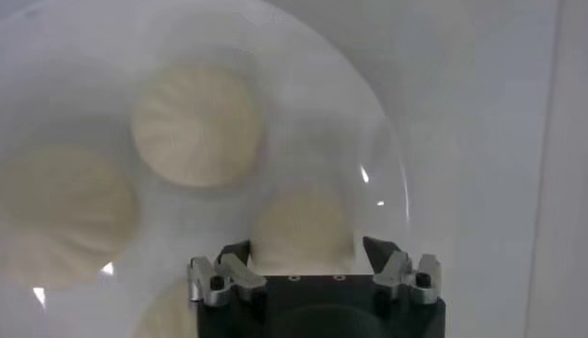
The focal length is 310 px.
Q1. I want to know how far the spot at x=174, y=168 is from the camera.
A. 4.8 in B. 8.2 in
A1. B

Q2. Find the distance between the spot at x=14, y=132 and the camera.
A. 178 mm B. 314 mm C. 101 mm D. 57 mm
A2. A

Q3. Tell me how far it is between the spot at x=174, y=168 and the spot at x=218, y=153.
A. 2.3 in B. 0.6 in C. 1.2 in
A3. C

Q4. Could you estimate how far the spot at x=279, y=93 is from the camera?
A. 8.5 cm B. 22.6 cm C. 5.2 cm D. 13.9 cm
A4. B

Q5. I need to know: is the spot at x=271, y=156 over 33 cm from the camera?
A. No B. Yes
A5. A

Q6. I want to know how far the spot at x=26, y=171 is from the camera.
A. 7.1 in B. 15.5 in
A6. A

